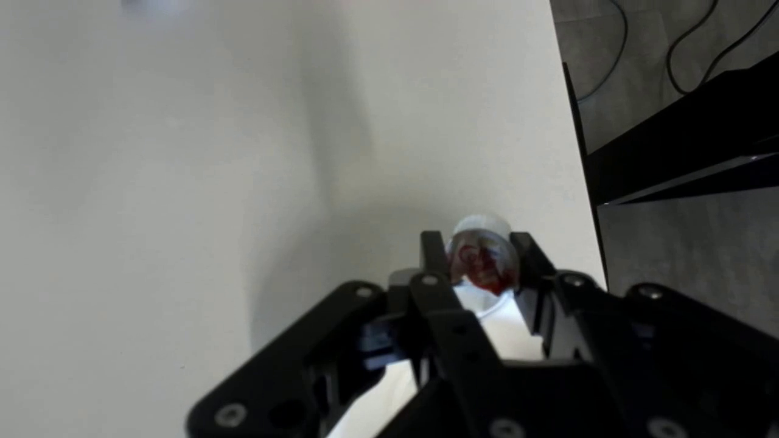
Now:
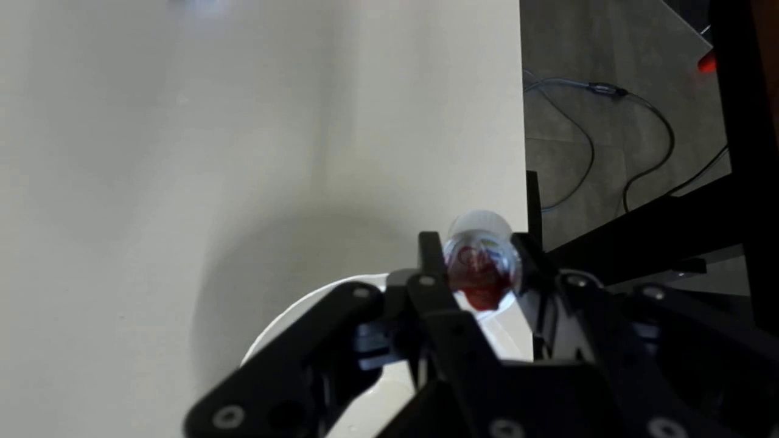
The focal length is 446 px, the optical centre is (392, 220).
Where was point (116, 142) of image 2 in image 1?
[120, 188]
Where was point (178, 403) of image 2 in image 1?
hidden
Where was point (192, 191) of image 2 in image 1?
[211, 224]
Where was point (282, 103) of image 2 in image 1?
[279, 99]
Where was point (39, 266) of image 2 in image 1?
[88, 334]
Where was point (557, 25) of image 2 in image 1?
out of view
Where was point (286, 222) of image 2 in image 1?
[317, 234]
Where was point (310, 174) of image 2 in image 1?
[329, 175]
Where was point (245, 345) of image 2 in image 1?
hidden
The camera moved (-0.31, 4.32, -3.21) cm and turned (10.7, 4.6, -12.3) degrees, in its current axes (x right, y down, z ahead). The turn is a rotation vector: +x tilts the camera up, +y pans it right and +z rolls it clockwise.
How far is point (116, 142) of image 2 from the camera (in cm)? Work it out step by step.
In image 1: (120, 188)
Lens distortion: small
With the camera's turn undone = (120, 188) rotated by (-10.7, -4.6, 12.3) degrees = (76, 207)
Shift in y = 207 - 142 = 65 px
Pixels from centre = 207 - 220 = -13 px
Depth = (focal length * move down - pixels from centre * move ahead) / shift = (446 * 4.32 - (-13) * (-3.21)) / 65 = (1926.72 - 41.73) / 65 = 1884.99 / 65 = 29.0 cm
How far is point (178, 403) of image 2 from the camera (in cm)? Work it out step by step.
In image 1: hidden, so can't triangulate
Depth ≈ 25.3 cm
